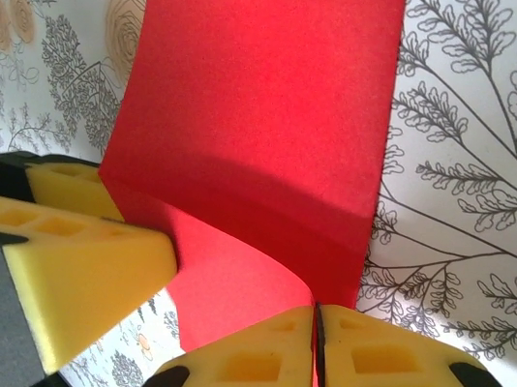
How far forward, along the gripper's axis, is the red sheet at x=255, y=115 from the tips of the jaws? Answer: 38 millimeters
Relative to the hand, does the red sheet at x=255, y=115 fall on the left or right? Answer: Left
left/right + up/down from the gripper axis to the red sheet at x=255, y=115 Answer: 18 millimeters to the left, 41 millimeters up
